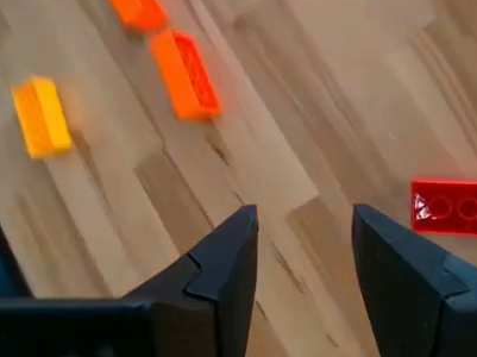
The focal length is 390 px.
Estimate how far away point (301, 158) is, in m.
0.277
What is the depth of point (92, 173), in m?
0.345
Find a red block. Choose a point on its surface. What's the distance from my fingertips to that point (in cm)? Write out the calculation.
Where the fingertips would meet: at (310, 220), depth ≈ 10.9 cm
Red block: at (475, 207), depth ≈ 22.1 cm
Ahead = object depth − fingertip depth = 22.1 − 10.9 = 11.2 cm
Right of the fingertips ≈ 10.6 cm
Down from the fingertips ≈ 1.2 cm
Straight-line distance = √(ahead² + right² + down²) = √(11.2² + 10.6² + 1.2²) = 15.5 cm
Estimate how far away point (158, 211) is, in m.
0.323
